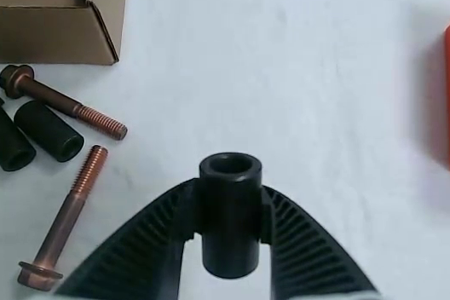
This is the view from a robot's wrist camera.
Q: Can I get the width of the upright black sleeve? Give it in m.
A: 0.021 metres
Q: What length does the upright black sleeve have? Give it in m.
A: 0.044 metres
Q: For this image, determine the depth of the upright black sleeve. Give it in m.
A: 0.125 metres
